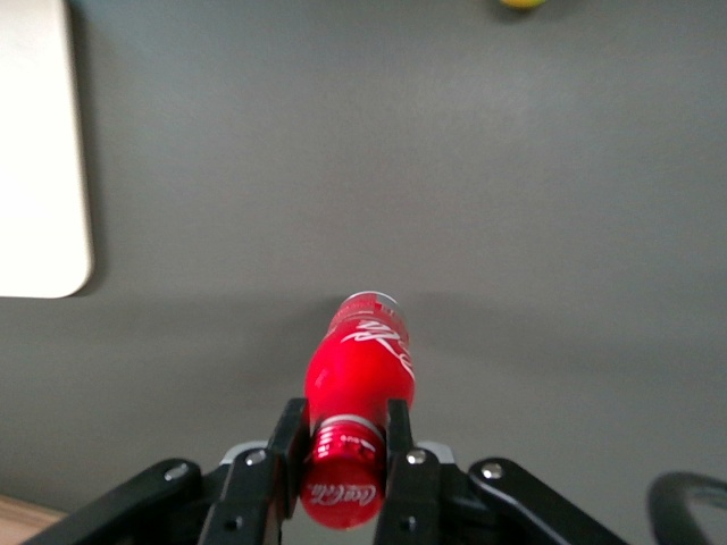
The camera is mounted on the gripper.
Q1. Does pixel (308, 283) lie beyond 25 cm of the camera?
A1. yes

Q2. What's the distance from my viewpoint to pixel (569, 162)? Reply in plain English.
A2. The camera is 36.5 cm from pixel (569, 162).

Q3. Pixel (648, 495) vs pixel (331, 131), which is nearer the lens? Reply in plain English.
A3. I'd say pixel (331, 131).

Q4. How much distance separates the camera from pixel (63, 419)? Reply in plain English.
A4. Its depth is about 41.2 cm.

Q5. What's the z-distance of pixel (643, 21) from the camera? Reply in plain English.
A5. It's 34.5 cm away.

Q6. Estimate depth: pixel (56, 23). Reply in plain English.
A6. Depth: 34.8 cm.

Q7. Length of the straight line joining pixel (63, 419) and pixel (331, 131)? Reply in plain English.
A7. Estimated: 36.9 cm.

